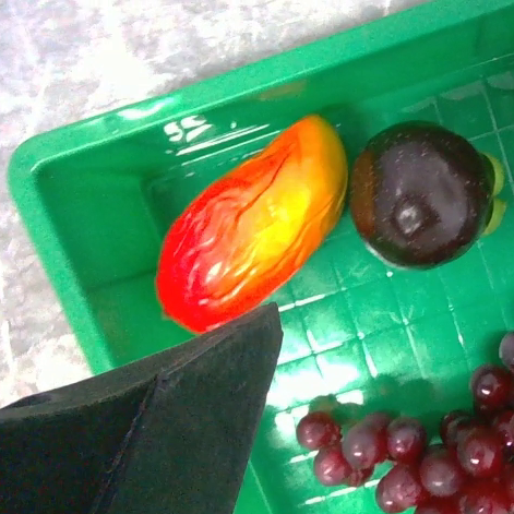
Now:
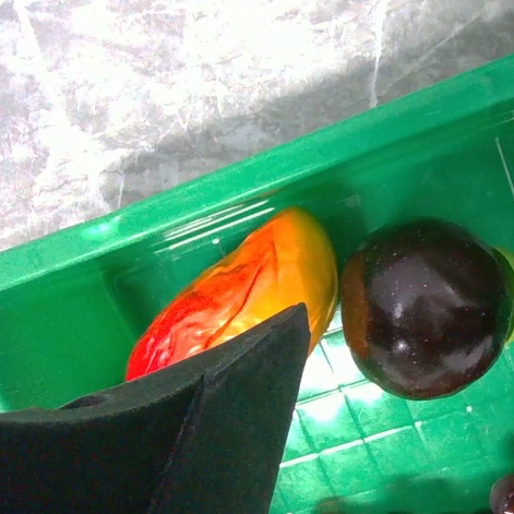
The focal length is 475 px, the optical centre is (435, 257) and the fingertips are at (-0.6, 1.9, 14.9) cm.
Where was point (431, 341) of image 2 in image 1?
[429, 208]
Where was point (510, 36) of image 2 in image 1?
out of view
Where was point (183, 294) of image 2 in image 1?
[218, 179]
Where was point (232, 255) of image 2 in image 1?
[261, 150]
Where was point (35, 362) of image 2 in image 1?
[89, 234]
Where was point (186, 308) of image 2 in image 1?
[221, 186]
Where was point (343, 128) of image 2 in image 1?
[366, 28]
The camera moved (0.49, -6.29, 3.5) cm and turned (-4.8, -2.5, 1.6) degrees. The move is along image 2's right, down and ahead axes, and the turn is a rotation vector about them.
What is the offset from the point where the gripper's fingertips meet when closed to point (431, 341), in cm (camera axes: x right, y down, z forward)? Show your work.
Same point in image 1: (429, 208)
Lens distortion: small
Without the rotation = (429, 208) rotated by (4.8, 2.5, -1.6) degrees = (448, 167)
Disparity in y = 167 − 341 = -174 px
Pixels from centre = 167 − 257 = -90 px
Depth = (focal length × move down − pixels from centre × move ahead) ÷ disparity = (475 × (-6.29) − (-90) × 3.5) ÷ (-174) = (-2987.75 − (-315)) ÷ (-174) = -2672.75 ÷ (-174) = 15.4 cm
Right of the camera = (x − centre x) × depth ÷ focal length = (431 − 435) × 15.4 ÷ 475 = -0.1 cm
Down from the camera = (y − centre y) × depth ÷ focal length = (341 − 257) × 15.4 ÷ 475 = 2.7 cm
Offset = (right, down, depth) − fingertips = (-0.1, 2.7, 15.4) − (-0.6, 1.9, 14.9) = (0.5, 0.8, 0.5) cm
Would closing now pinch that exact spot? yes
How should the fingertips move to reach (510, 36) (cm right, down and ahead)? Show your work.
Same point in image 1: out of view, so can't triangulate
Depth by eye ≈ 18.5 cm
Right of the camera = (x − centre x) × depth ÷ focal length = (510 − 435) × 18.5 ÷ 475 = 2.9 cm
Down from the camera = (y − centre y) × depth ÷ focal length = (36 − 257) × 18.5 ÷ 475 = -8.6 cm
Offset = (right, down, depth) − fingertips = (2.9, -8.6, 18.5) − (-0.6, 1.9, 14.9) = (3.5, -10.5, 3.6) cm
Would closing now pinch that exact spot? no
